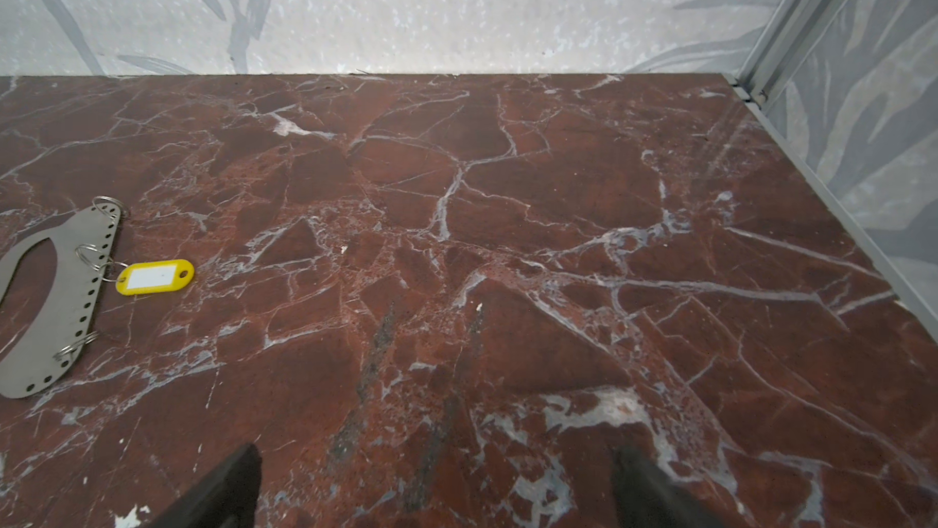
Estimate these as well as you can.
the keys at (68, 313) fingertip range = 27 cm
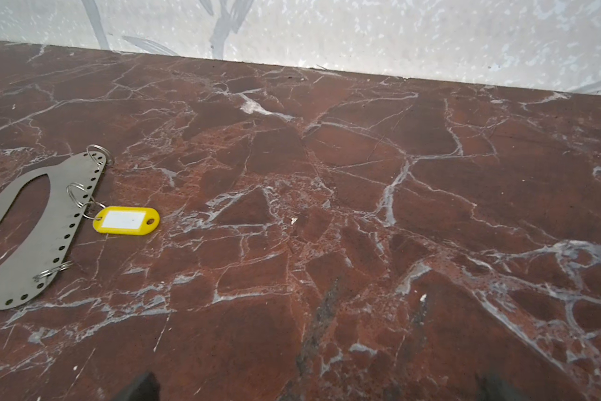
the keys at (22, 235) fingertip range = 26 cm
